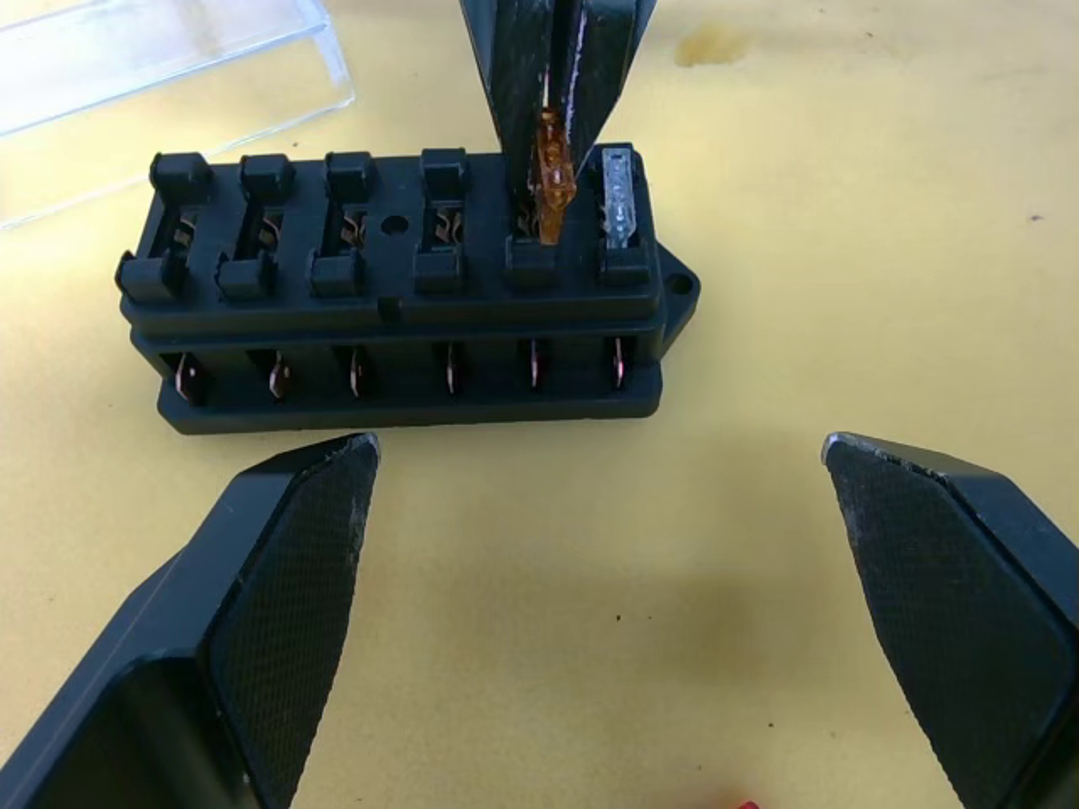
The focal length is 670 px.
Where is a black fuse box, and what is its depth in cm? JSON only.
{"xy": [343, 290], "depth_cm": 10.2}
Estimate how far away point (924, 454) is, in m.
0.08
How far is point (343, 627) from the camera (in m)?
0.09
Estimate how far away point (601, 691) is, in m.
0.10
